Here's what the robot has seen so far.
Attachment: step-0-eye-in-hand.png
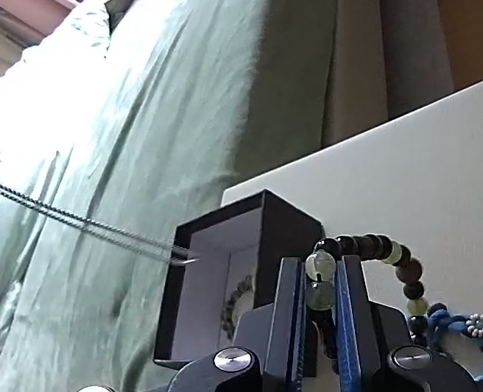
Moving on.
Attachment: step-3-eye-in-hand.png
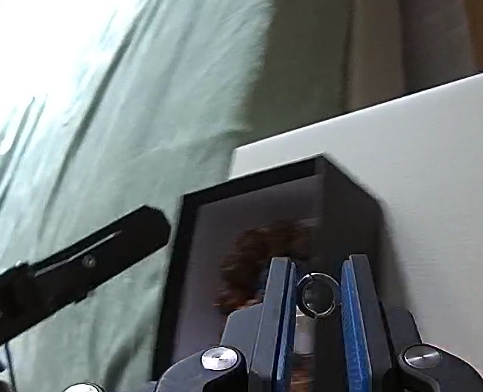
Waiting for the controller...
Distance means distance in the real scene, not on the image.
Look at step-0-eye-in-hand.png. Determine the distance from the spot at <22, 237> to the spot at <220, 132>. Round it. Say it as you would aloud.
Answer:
Seventy-three centimetres.
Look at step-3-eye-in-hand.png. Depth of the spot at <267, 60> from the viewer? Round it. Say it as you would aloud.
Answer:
Forty-three centimetres.
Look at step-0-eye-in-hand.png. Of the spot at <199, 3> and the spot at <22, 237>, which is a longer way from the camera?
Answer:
The spot at <22, 237>.
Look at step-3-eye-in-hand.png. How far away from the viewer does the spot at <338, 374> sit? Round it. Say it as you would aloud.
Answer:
Eighteen centimetres.
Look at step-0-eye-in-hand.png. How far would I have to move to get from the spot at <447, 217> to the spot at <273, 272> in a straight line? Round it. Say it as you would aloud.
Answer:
Eleven centimetres.
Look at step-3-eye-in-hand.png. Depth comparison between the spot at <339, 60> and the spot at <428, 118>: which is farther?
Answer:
The spot at <339, 60>.
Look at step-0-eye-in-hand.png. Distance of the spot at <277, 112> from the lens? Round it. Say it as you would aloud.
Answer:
Fifty-seven centimetres.
